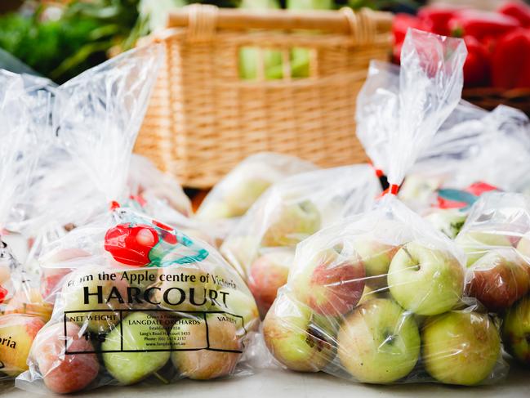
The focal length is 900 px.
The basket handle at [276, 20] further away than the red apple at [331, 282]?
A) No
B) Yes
B) Yes

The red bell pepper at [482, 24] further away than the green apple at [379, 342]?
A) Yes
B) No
A) Yes

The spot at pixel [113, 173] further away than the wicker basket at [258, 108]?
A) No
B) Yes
A) No

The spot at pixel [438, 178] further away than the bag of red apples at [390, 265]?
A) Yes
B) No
A) Yes

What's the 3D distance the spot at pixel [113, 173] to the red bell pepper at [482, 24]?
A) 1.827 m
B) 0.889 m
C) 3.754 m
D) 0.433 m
B) 0.889 m

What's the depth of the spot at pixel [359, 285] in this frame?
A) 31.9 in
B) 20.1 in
A) 31.9 in

